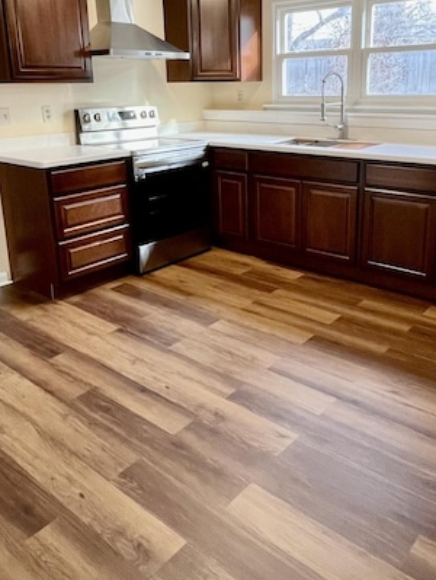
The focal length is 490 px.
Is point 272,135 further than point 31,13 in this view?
Yes

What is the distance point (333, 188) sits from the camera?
129 inches

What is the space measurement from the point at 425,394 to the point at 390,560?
34.5 inches

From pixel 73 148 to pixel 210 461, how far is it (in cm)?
251

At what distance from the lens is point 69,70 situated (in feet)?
10.7

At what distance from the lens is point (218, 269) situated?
3776mm

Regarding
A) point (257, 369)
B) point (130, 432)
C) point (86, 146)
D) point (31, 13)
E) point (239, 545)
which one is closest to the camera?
point (239, 545)

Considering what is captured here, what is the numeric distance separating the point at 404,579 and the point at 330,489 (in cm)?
36

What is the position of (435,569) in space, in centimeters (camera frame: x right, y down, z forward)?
(63, 78, 152)

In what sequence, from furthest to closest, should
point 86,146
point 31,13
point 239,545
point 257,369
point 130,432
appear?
point 86,146 > point 31,13 > point 257,369 > point 130,432 > point 239,545

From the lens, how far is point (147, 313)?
3100 millimetres

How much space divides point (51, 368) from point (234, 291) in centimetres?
129

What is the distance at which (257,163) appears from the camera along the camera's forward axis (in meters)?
3.63

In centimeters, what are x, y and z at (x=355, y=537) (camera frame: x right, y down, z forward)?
(43, 74, 163)

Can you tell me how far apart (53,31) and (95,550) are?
299 centimetres

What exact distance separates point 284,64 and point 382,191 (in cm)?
179

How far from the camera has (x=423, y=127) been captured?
332cm

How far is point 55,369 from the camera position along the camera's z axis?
255 cm

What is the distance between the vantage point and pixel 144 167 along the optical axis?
136 inches

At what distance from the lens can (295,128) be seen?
4.05m

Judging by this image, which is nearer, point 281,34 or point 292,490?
point 292,490

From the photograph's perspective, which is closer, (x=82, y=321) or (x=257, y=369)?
(x=257, y=369)

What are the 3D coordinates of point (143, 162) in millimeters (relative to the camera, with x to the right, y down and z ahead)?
(-528, -943, 3426)
